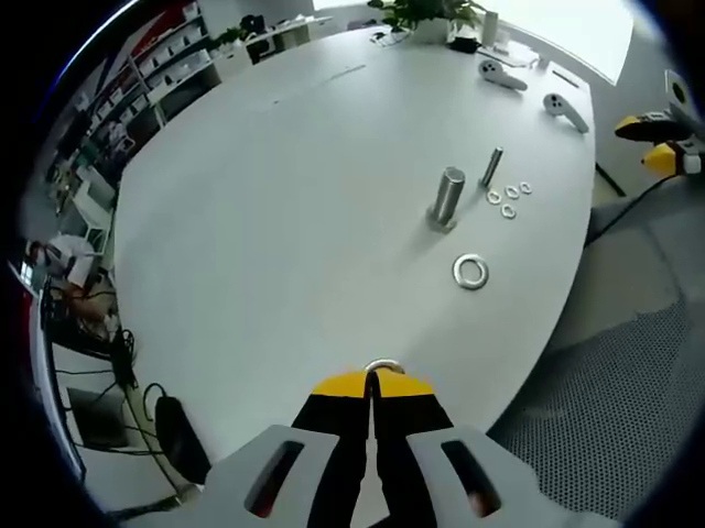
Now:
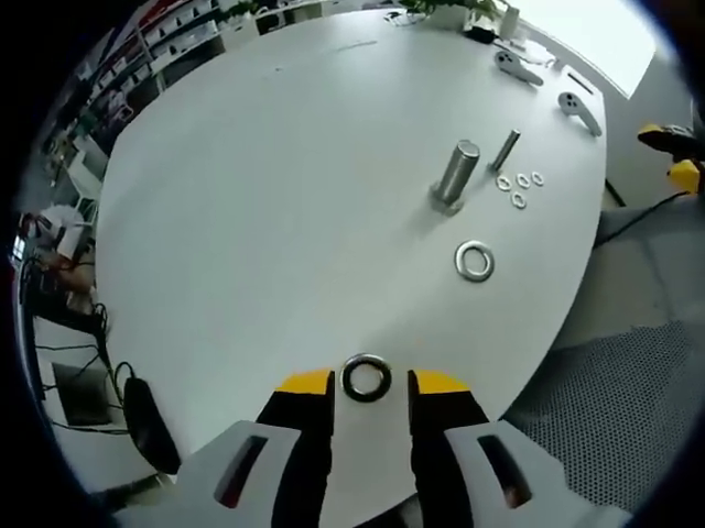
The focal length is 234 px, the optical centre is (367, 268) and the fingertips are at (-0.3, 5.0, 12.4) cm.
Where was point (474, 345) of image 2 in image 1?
[474, 347]
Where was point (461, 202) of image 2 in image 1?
[454, 221]
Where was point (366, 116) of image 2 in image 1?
[362, 144]
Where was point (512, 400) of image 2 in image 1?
[511, 400]
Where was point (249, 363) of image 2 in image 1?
[274, 378]
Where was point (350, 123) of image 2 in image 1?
[349, 153]
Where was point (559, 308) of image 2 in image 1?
[552, 307]
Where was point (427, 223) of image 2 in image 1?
[427, 243]
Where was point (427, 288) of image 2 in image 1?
[430, 300]
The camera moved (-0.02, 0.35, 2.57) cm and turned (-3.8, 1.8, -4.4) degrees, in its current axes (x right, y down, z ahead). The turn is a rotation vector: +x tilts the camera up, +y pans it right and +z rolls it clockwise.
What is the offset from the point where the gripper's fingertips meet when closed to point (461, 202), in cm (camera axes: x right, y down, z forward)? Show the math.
In image 1: (454, 221)
Lens distortion: too large to triangulate
Depth by eye ~ 18.7 cm
Right of the camera ~ 8.1 cm
Down from the camera ~ -5.7 cm
From the fingertips = (right, down, depth) - fingertips = (8.1, -5.7, 18.7) - (-0.3, 5.0, 12.4) = (8.4, -10.7, 6.3) cm
Between the fingers? no
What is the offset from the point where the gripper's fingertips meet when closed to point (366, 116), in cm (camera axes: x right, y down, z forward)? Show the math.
In image 1: (362, 144)
Lens distortion: too large to triangulate
Depth by eye ~ 24.0 cm
Right of the camera ~ -0.2 cm
Down from the camera ~ -18.5 cm
From the fingertips = (right, down, depth) - fingertips = (-0.2, -18.5, 24.0) - (-0.3, 5.0, 12.4) = (0.1, -23.5, 11.6) cm
Between the fingers? no
